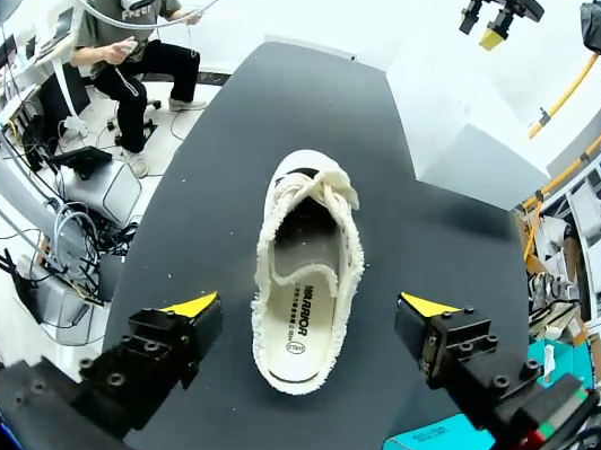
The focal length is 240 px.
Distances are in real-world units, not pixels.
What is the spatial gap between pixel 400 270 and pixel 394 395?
16.1 centimetres

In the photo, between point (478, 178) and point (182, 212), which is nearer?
point (182, 212)

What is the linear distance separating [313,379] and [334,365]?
0.05 metres

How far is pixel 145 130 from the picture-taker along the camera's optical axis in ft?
3.92

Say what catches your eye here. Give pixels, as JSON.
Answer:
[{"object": "sneaker", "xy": [305, 274]}]

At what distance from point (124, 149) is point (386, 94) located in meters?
1.33

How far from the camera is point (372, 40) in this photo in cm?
107.0

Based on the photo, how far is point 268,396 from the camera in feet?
0.63

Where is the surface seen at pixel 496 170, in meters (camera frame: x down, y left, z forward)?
(-0.088, -0.329, 0.292)

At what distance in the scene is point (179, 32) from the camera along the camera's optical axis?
109.0 centimetres

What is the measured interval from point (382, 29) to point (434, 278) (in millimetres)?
1447

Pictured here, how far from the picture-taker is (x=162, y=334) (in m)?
0.07

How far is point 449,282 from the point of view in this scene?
0.28 m

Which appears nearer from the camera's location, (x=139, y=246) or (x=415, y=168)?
(x=139, y=246)

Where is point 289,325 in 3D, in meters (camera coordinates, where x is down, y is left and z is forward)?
(0.094, 0.011, 0.208)

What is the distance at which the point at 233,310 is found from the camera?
22.7cm

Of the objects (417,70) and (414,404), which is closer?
(414,404)

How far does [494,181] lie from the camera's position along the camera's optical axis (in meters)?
0.31
